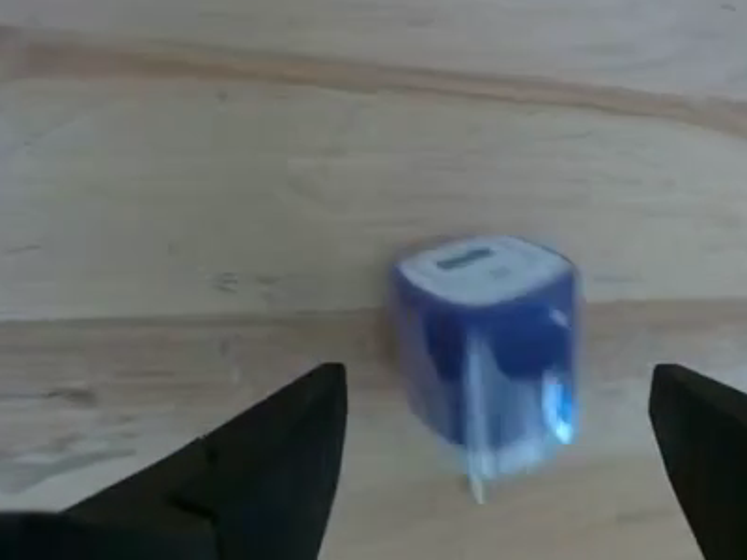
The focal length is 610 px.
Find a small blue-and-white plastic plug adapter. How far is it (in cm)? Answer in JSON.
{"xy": [488, 370], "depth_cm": 10.0}
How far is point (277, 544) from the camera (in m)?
0.075
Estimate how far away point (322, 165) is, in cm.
11.0
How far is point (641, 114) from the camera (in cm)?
12.5
